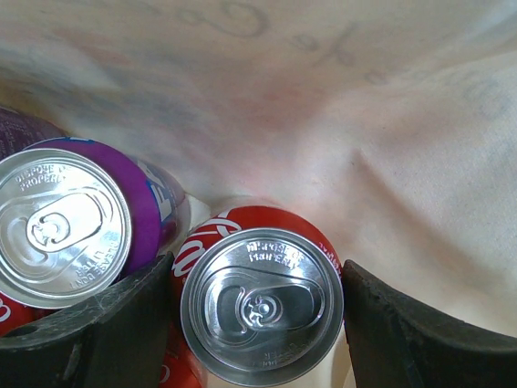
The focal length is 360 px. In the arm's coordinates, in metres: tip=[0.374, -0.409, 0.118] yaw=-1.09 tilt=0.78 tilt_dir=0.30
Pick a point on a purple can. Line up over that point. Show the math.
Purple can: pixel (55, 224)
Spot straight below the gripper: (257, 266)
Offset right in the image ~ -0.072 m
Offset up in the image ~ 0.020 m
Image right, in the arm's axes = (cos(yaw), sin(yaw)) = (cos(-1.09), sin(-1.09)) = (0.462, -0.887)
Image up, in the arm's axes = (-sin(yaw), cos(yaw)) = (0.887, 0.462)
Move = offset right * image right + offset up * image up = -0.072 * (0.462, -0.887) + 0.020 * (0.887, 0.462) = (-0.016, 0.073) m
Goal = tip + move = (0.374, -0.409) + (-0.016, 0.073) = (0.358, -0.336) m
Length of the move = sqrt((-0.016)**2 + 0.073**2) = 0.075 m
Lined up already (within 0.02 m)? 0.075 >= 0.02, so no
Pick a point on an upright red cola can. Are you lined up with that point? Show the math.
Upright red cola can: pixel (262, 305)
Spot straight below the gripper: (257, 266)
Offset right in the image ~ -0.005 m
Offset up in the image ~ -0.003 m
Image right, in the arm's axes = (cos(yaw), sin(yaw)) = (cos(-1.09), sin(-1.09)) = (0.462, -0.887)
Image up, in the arm's axes = (-sin(yaw), cos(yaw)) = (0.887, 0.462)
Move = offset right * image right + offset up * image up = -0.005 * (0.462, -0.887) + (-0.003) * (0.887, 0.462) = (-0.005, 0.003) m
Goal = tip + move = (0.374, -0.409) + (-0.005, 0.003) = (0.369, -0.406) m
Length of the move = sqrt((-0.005)**2 + 0.003**2) = 0.006 m
Lined up (within 0.02 m)? 0.006 < 0.02, so yes
